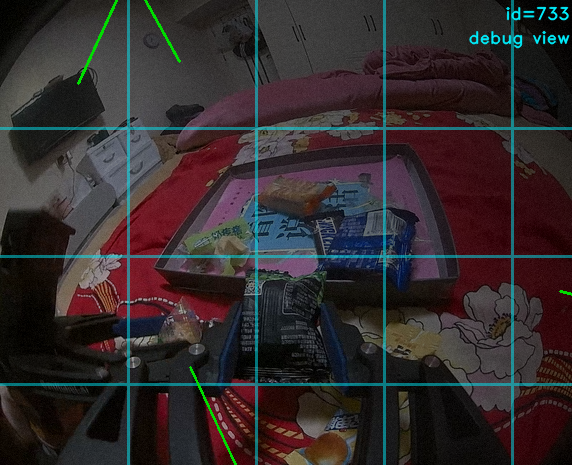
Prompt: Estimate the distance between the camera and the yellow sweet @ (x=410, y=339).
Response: around 114mm

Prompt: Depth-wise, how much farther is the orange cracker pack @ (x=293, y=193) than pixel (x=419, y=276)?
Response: around 89mm

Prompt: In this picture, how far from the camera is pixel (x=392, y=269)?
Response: around 121mm

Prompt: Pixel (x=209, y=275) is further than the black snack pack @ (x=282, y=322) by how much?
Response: around 92mm

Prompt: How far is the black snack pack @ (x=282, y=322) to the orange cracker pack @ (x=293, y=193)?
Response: around 174mm

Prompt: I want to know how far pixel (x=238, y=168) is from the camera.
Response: around 360mm

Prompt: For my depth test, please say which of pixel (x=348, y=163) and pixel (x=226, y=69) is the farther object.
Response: pixel (x=226, y=69)

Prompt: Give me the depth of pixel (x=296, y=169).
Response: around 329mm

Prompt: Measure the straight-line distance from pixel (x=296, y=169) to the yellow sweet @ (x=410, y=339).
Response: around 290mm

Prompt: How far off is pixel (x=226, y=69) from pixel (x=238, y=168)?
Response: around 3385mm

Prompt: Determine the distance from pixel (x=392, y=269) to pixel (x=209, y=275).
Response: around 150mm

